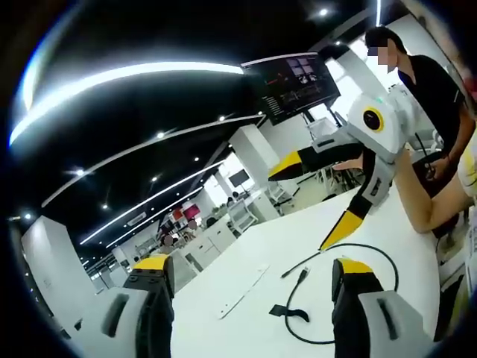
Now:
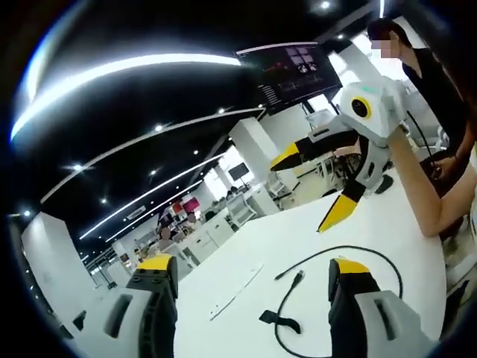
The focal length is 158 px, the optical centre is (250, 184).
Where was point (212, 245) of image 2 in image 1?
[214, 251]
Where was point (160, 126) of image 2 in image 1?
[162, 133]
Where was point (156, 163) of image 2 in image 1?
[157, 170]
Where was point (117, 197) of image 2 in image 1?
[118, 203]
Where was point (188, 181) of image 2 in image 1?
[189, 188]
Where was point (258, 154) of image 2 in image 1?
[258, 161]
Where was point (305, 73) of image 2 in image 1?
[306, 84]
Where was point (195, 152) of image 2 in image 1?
[196, 159]
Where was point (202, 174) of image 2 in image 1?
[202, 181]
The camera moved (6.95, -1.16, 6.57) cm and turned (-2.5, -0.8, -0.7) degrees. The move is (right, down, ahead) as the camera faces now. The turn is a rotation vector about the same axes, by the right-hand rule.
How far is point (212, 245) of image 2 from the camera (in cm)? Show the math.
In image 1: (214, 251)
Lens distortion: too large to triangulate
Depth by eye ≈ 232.8 cm
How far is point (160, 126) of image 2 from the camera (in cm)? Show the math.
In image 1: (162, 133)
Lens distortion: too large to triangulate
Depth by eye ≈ 257.0 cm
